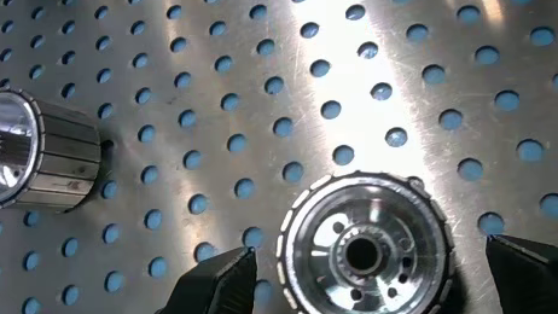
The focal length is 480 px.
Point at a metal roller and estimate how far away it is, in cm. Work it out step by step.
Position in the image: (29, 150)
Endpoints: (26, 205), (34, 99)
Apparent span = √((34 − 26)² + (205 − 99)²) = 106 px
Physical span ≈ 3.4 cm
Distance = focal length × physical span / apparent span = 480 × 3.4 / 106 = 15.4 cm
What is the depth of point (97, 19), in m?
0.197
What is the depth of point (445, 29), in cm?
14.9
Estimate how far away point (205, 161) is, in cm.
15.9
